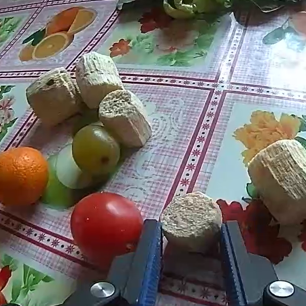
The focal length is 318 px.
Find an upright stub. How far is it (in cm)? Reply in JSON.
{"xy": [192, 228], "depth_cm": 11.8}
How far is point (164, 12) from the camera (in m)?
0.265
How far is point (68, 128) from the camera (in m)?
0.194
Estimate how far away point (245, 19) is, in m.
0.240
